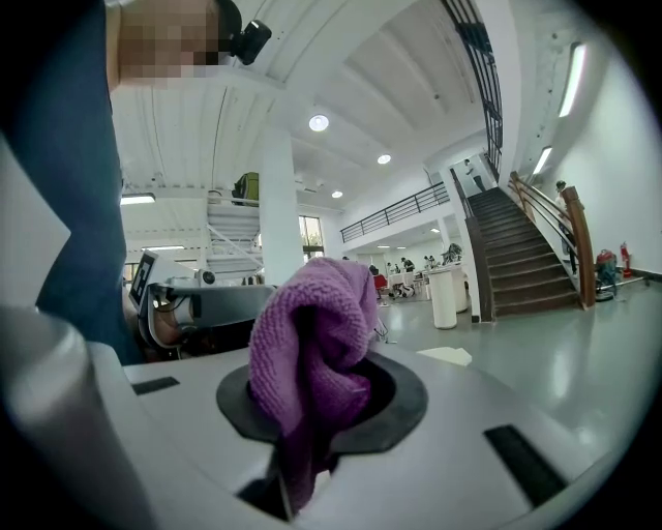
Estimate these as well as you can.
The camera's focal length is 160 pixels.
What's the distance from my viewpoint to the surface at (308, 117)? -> I'd say 149.9 inches.
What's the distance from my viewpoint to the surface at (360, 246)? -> I'd say 318.6 inches.
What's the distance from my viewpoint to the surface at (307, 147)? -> I'd say 195.4 inches.
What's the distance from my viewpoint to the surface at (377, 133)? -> I'd say 187.5 inches.
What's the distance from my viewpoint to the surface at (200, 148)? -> I'd say 52.1 inches.
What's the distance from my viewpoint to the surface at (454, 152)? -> I'd say 177.5 inches.
